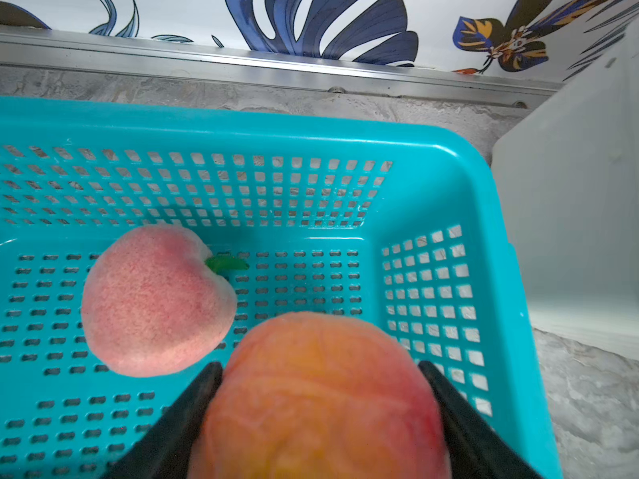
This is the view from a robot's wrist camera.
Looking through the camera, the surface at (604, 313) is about 14 cm away.
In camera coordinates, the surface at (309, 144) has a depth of 13 cm.
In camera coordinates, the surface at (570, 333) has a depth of 20 cm.
